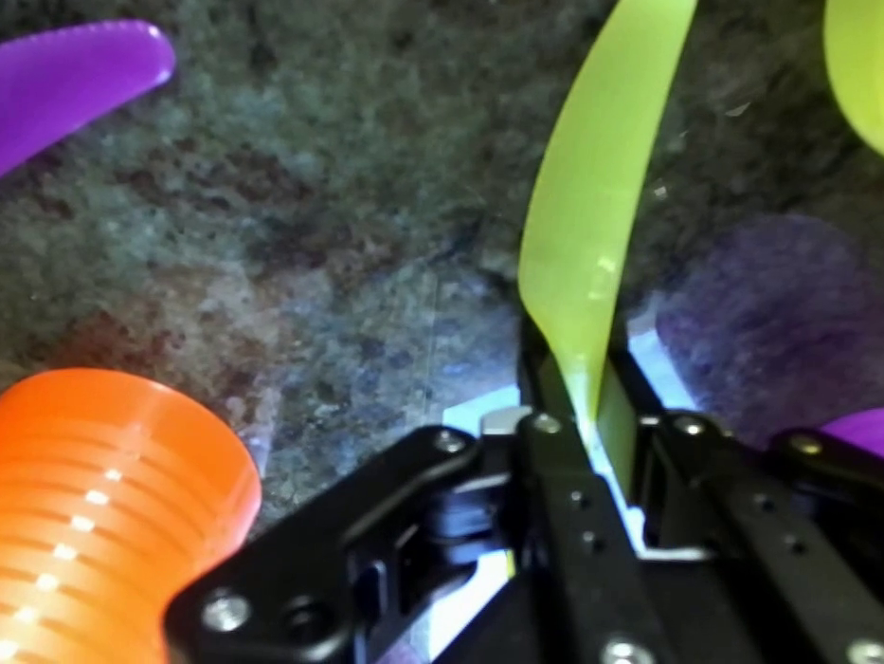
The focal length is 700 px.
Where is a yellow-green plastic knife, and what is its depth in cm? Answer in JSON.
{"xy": [604, 162], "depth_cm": 14.0}
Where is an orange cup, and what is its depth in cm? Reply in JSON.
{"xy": [74, 512], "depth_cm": 14.9}
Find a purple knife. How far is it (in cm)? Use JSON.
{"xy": [9, 103], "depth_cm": 13.7}
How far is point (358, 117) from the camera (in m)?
0.14
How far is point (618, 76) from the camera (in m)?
0.13
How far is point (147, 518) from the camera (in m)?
0.16
